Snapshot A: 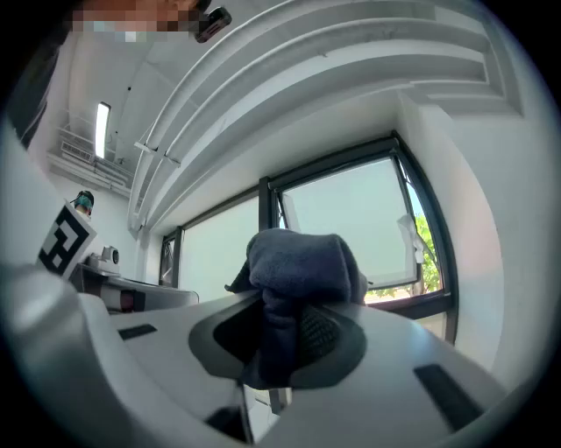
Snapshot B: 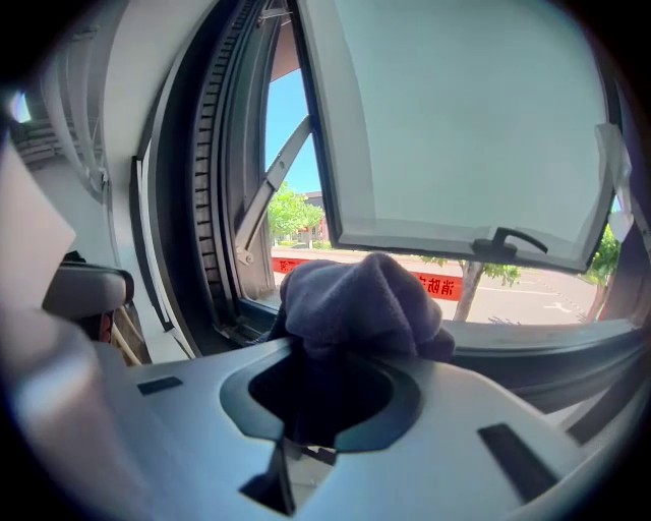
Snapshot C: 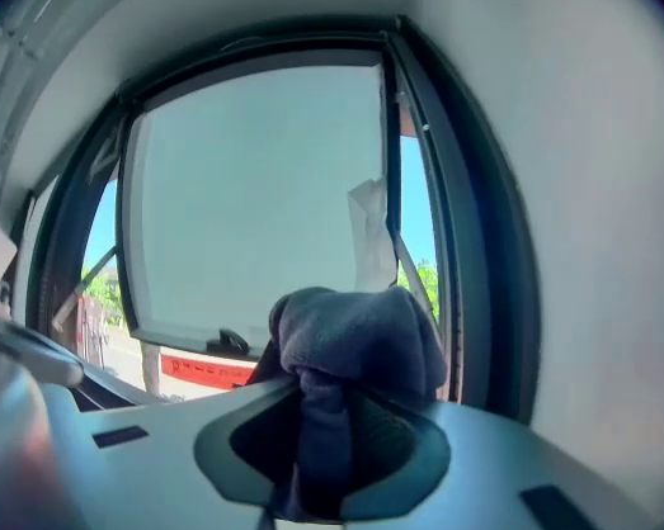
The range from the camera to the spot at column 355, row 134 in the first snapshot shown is 61.0 centimetres.
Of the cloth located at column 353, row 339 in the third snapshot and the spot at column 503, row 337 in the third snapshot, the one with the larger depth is the spot at column 503, row 337 in the third snapshot.
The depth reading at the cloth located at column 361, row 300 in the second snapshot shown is 7.5 centimetres.
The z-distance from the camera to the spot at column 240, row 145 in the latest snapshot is 42.0 centimetres.
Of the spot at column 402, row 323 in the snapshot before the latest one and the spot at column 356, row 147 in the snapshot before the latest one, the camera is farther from the spot at column 356, row 147 in the snapshot before the latest one.
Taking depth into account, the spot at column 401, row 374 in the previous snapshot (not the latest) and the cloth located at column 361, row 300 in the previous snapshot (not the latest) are 4.0 centimetres apart.
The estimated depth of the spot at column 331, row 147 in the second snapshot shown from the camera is 28.9 centimetres.
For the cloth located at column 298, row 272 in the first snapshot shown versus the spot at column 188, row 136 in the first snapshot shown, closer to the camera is the cloth located at column 298, row 272 in the first snapshot shown.
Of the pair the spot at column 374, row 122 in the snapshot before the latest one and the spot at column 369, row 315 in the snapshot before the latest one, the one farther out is the spot at column 374, row 122 in the snapshot before the latest one.
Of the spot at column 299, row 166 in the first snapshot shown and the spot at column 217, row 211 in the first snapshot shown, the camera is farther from the spot at column 217, row 211 in the first snapshot shown.
